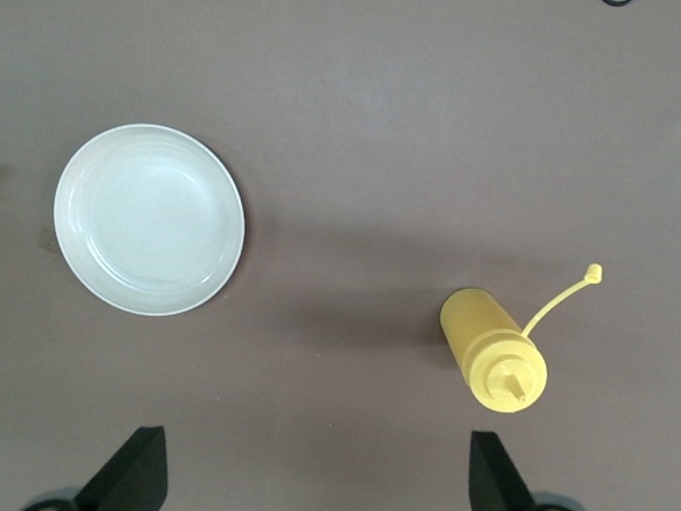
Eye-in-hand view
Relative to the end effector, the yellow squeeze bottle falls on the right.
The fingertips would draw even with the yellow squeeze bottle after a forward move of 22.2 centimetres.
